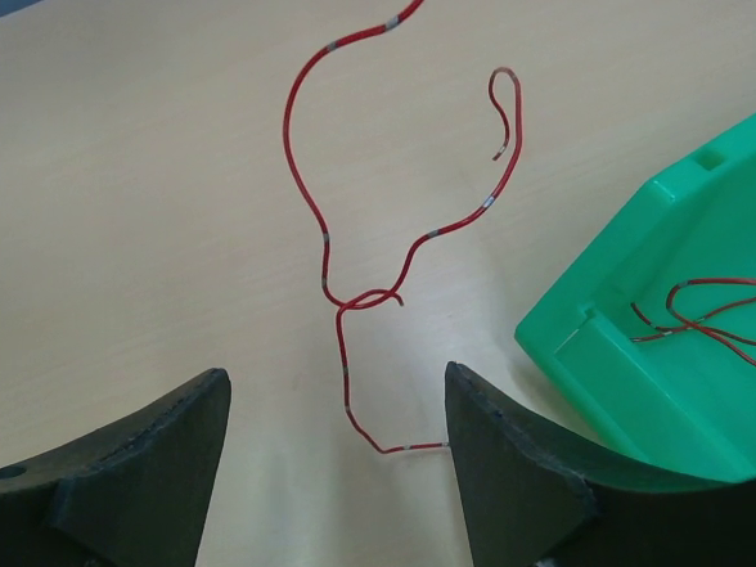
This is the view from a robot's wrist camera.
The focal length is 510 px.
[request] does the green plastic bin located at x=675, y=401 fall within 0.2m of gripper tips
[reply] yes
